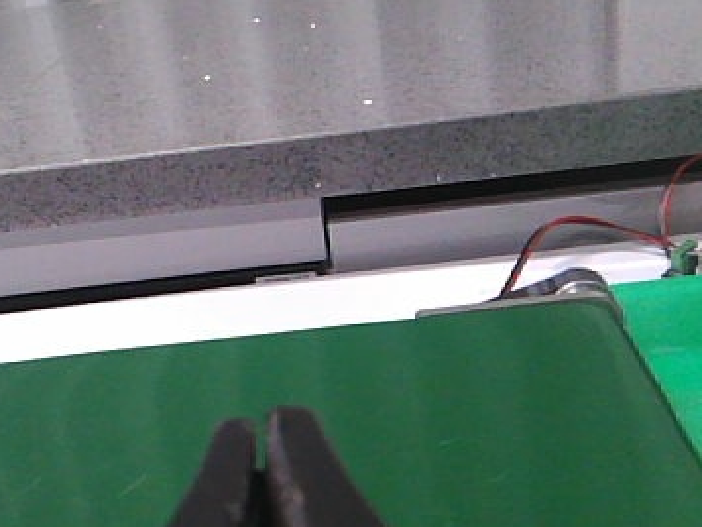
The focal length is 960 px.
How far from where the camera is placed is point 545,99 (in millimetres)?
530

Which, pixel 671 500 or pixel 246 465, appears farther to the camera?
pixel 671 500

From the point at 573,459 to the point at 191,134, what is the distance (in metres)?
0.324

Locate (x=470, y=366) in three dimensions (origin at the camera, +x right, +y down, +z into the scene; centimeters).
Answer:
(4.4, 3.8, 36.0)

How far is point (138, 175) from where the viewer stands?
53.7 cm

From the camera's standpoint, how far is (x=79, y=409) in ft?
1.187

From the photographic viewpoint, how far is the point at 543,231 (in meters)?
0.542

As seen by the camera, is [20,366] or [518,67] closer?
[20,366]

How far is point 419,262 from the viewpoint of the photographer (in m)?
0.585

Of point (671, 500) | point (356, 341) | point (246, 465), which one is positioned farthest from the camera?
point (356, 341)

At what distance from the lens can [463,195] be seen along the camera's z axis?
0.569 meters

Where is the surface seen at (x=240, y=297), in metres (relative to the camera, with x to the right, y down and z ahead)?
(-0.066, 0.021, 0.574)

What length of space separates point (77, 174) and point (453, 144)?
0.212 meters

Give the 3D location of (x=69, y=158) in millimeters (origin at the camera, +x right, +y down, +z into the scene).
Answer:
(-162, -61, 542)

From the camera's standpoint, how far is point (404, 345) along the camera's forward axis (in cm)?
37.7

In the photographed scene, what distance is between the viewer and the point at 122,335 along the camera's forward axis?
0.549 metres

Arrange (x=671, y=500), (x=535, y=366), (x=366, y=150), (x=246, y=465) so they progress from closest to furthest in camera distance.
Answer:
1. (x=246, y=465)
2. (x=671, y=500)
3. (x=535, y=366)
4. (x=366, y=150)

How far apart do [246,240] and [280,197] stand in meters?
0.047

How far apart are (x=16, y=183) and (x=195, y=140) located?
0.106 meters

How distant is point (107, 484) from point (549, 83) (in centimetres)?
35.0

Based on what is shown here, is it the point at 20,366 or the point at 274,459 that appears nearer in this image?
the point at 274,459

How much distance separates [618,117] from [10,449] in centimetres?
35.0

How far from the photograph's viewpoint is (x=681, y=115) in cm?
52.2
